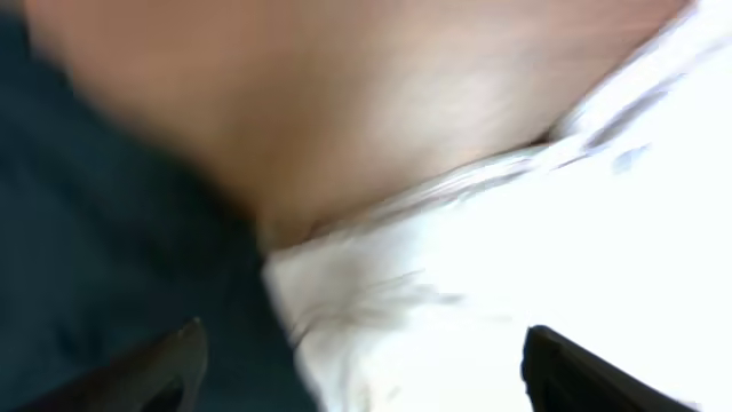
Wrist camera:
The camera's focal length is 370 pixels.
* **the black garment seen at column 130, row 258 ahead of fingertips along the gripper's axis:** 5.0 inches.
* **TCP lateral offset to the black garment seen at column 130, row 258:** Left by 6.0 inches.
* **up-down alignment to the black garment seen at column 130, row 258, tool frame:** Down by 2.4 inches.
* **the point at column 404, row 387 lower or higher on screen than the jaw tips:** Lower.
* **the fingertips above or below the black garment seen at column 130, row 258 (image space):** Below.
